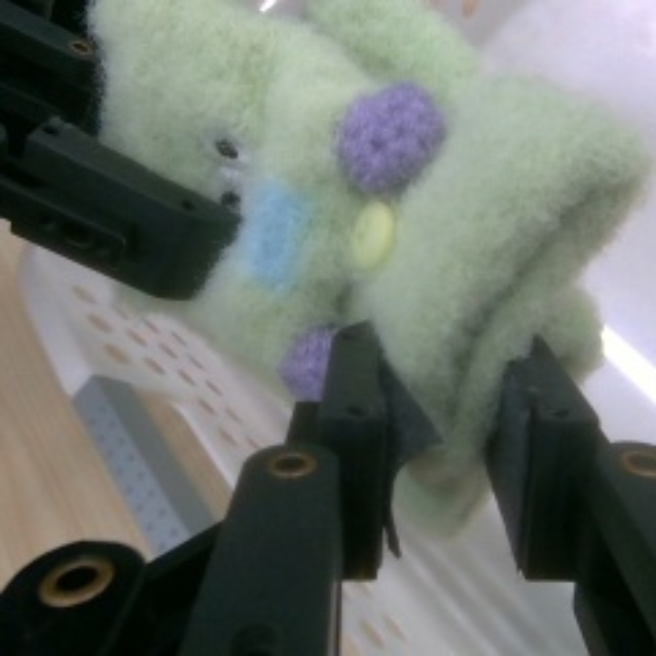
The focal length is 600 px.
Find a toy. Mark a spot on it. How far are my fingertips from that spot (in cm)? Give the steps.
Where the fingertips would meet: pixel (423, 362), depth ≈ 11.2 cm
Toy: pixel (427, 181), depth ≈ 8.8 cm
Forward = object depth - fingertip depth = 8.8 - 11.2 = -2.4 cm
Right of the fingertips ≈ -0.1 cm
Down from the fingertips ≈ -2.8 cm
Straight-line distance = sqrt(forward^2 + right^2 + down^2) = sqrt((-2.4)^2 + (-0.1)^2 + (-2.8)^2) = 3.7 cm
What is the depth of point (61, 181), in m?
0.110
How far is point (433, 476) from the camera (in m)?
0.092
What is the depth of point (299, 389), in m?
0.119
